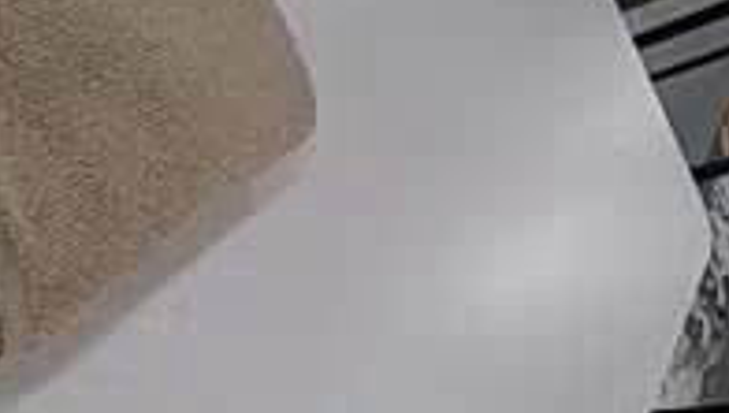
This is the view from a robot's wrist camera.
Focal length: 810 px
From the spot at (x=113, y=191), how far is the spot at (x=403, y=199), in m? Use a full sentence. The distance of the spot at (x=113, y=191) from the spot at (x=403, y=199) is about 0.202m.
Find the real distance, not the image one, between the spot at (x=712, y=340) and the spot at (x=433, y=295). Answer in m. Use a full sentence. distance from the spot at (x=712, y=340) to the spot at (x=433, y=295) is roughly 3.286m
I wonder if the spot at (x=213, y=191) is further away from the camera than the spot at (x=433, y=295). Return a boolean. False
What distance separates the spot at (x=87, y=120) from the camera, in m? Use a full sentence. Measured from the camera, the spot at (x=87, y=120) is 0.226m away.
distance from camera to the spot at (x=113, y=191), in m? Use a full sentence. The distance between the lens and the spot at (x=113, y=191) is 0.229m.
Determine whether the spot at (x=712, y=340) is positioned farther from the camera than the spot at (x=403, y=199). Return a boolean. True
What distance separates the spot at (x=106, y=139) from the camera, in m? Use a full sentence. Along the camera's viewing axis, the spot at (x=106, y=139) is 0.230m out.
